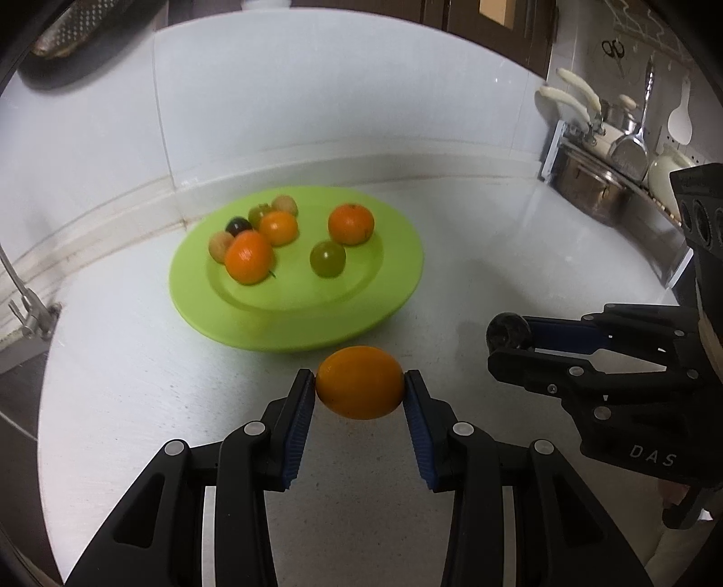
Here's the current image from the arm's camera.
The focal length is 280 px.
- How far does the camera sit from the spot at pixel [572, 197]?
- approx. 431 mm
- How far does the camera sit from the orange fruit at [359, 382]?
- approx. 105 mm
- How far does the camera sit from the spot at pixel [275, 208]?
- approx. 250 mm
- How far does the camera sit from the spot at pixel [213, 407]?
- approx. 143 mm
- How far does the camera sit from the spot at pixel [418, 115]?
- approx. 320 mm
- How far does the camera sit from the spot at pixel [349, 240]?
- approx. 234 mm
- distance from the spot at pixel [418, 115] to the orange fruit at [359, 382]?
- approx. 379 mm
